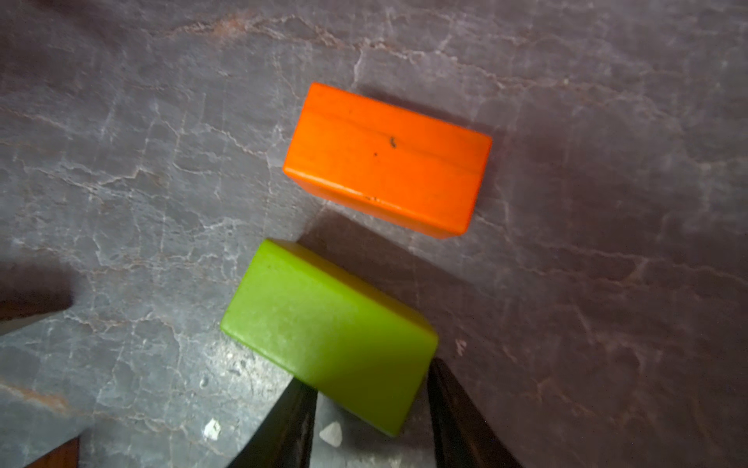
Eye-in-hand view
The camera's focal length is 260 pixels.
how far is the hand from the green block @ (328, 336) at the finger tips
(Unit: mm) 31
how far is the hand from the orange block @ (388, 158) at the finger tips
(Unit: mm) 73
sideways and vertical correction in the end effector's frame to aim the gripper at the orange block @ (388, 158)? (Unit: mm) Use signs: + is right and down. (5, -70)
